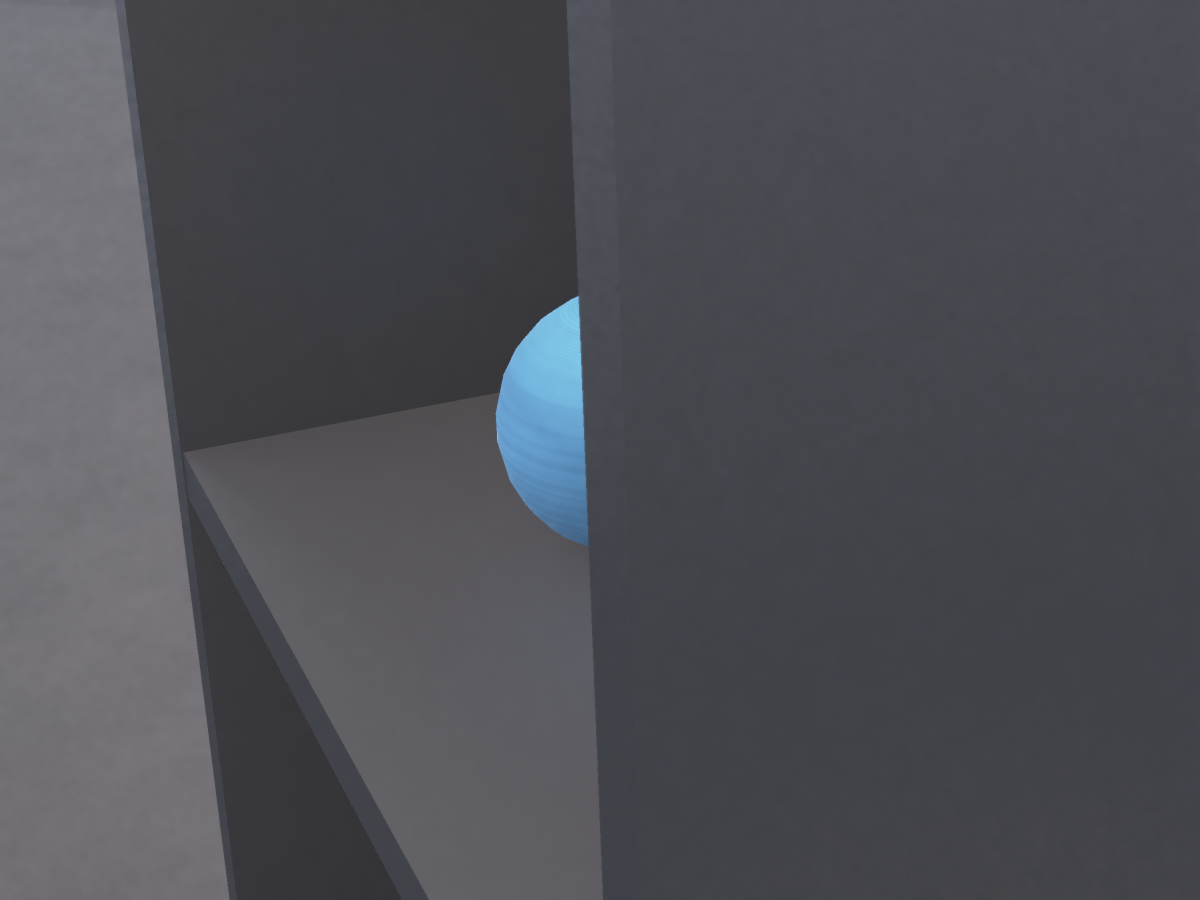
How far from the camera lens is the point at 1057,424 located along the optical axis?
0.262 m

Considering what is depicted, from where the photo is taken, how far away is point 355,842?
1.962 feet

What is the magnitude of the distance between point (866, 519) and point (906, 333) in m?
0.022

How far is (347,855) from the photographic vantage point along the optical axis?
59.9cm

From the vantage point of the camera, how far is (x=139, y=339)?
1.236 metres

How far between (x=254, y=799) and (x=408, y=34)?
0.200 meters

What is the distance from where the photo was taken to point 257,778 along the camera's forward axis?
0.579 meters

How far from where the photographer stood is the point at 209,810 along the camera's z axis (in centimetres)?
82.7

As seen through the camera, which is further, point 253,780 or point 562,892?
point 253,780

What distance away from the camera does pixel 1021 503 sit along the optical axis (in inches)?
10.41

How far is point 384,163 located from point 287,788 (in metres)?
0.166

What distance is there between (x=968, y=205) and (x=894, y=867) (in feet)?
0.279

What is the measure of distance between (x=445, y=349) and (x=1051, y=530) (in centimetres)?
29.9

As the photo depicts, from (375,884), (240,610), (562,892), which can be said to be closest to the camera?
(562,892)

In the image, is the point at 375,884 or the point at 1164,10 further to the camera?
the point at 375,884

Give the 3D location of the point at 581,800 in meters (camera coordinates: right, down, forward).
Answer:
(-0.003, 0.062, 0.401)

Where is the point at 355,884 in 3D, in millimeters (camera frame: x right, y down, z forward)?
(-65, 115, 603)

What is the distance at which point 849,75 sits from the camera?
0.767ft

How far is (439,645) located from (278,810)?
15.3 centimetres

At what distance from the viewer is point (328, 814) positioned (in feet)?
1.941

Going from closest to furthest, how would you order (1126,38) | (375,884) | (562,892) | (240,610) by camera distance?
(1126,38)
(562,892)
(240,610)
(375,884)

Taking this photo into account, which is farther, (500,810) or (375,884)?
(375,884)

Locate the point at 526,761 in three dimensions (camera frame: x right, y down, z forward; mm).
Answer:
(-13, 56, 412)
